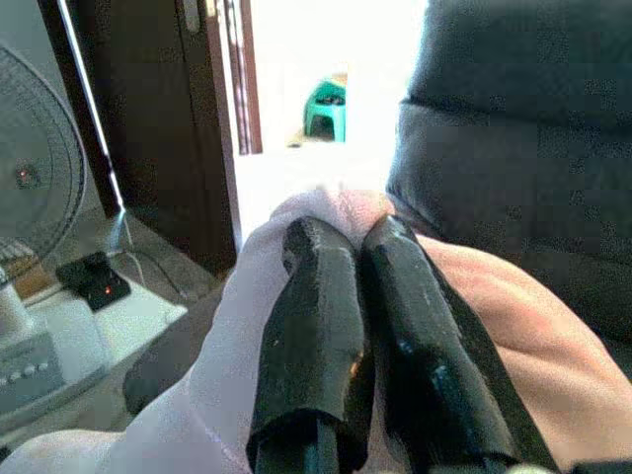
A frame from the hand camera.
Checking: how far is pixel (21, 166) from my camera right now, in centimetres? It's roughly 47.5 cm from the lens.
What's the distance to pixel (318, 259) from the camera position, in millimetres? Roughly 71 mm from the viewpoint.
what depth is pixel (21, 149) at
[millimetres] Pixel (21, 149) sits about 475 mm away.
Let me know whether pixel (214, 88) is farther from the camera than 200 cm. No
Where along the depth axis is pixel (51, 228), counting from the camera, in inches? 20.9 in.
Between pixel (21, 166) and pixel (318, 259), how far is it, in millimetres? The distance is about 542 mm.
